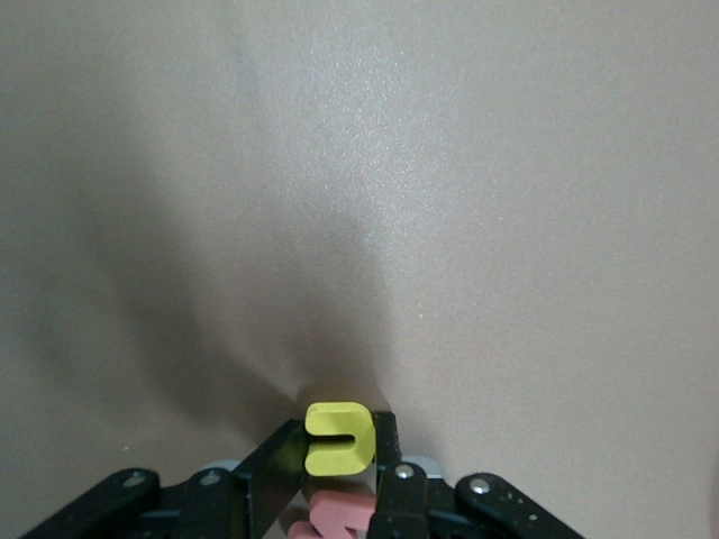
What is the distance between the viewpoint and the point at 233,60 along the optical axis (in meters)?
0.140

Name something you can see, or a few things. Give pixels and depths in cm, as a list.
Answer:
- yellow arch-shaped letter [363, 438]: 14.3 cm

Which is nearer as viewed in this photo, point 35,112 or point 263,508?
point 263,508

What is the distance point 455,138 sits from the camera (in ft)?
0.491

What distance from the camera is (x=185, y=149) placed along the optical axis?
0.141m

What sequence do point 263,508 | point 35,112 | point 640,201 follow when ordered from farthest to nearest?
point 640,201 → point 35,112 → point 263,508

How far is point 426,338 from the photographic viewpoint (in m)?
0.155

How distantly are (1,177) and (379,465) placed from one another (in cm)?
14.7

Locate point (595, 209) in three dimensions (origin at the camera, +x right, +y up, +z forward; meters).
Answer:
(0.085, 0.024, 0.157)

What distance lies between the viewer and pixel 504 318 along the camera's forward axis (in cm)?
15.7

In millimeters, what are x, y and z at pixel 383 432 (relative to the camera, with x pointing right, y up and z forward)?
(7, -52, 144)

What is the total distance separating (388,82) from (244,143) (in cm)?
5.2

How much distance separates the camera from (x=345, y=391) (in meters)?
0.154

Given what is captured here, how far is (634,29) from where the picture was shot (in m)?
0.152

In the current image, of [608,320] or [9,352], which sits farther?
[608,320]

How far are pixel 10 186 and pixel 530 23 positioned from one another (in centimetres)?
18.0

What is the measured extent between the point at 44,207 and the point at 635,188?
20.3 centimetres

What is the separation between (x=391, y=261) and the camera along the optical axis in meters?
0.151
